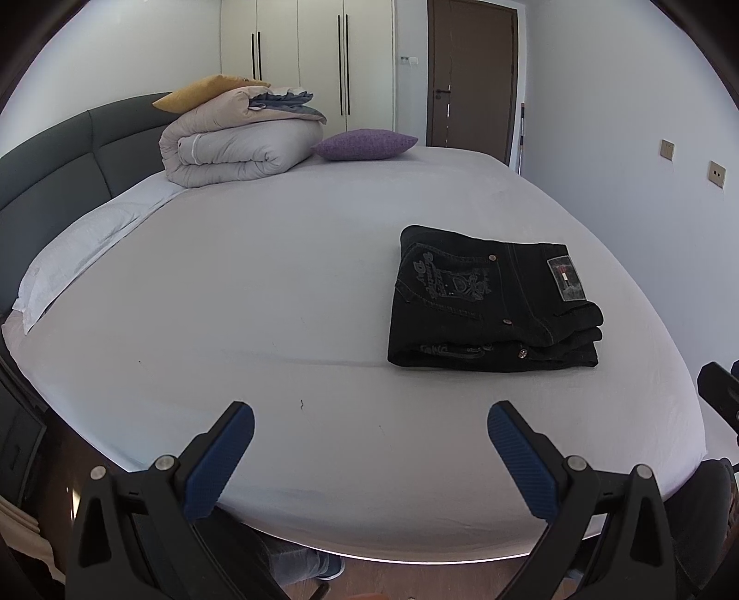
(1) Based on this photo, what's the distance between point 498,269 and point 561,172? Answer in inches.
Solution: 91.7 in
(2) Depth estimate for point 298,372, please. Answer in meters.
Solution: 0.254 m
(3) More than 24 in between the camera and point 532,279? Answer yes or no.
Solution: no
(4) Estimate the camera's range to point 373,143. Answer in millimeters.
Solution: 980 mm
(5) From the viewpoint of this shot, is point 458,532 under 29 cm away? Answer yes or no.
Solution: yes
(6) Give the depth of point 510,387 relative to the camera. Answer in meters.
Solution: 0.225 m
